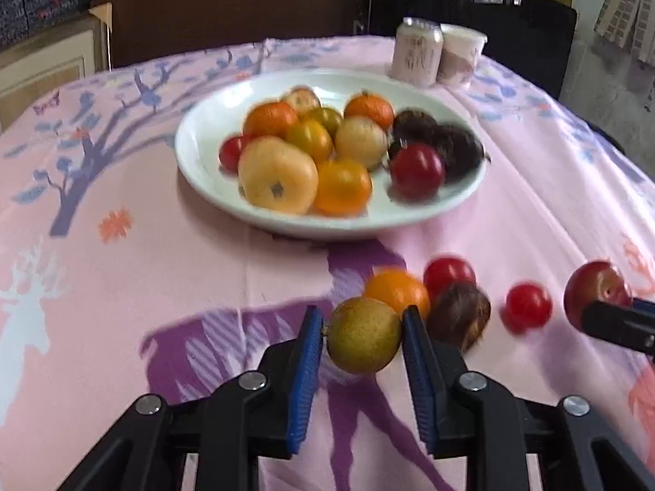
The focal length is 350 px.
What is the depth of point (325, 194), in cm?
21.2
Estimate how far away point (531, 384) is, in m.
0.163
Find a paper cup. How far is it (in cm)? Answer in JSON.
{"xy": [464, 45], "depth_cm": 41.3}
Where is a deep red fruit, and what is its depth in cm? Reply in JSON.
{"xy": [595, 281], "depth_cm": 14.5}
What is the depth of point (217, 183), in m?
0.236
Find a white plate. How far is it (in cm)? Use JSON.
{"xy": [218, 116], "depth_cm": 28.8}
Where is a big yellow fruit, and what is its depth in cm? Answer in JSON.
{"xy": [276, 177], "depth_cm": 18.6}
